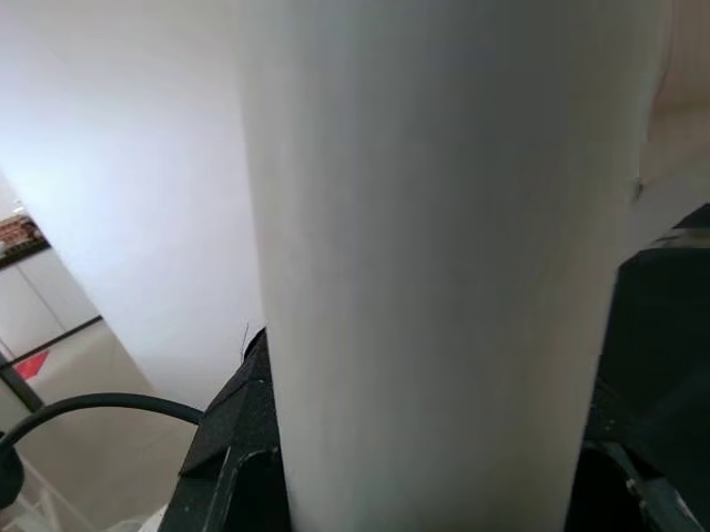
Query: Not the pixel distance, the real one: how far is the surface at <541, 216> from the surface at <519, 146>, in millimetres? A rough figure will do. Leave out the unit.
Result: 8
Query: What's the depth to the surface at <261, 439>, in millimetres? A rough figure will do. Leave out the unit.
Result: 61
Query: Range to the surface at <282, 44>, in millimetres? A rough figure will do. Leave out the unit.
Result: 47
